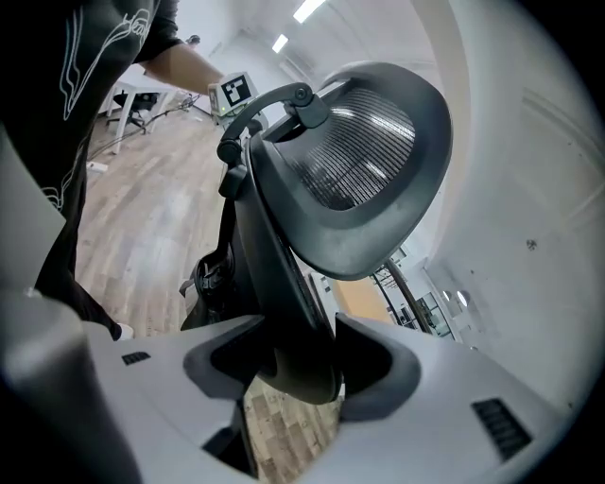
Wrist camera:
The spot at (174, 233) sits 90 cm from the camera.
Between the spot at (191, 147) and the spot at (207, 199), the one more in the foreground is the spot at (207, 199).
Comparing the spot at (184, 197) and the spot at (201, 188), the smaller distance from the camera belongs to the spot at (184, 197).
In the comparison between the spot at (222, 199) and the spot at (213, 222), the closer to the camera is the spot at (213, 222).
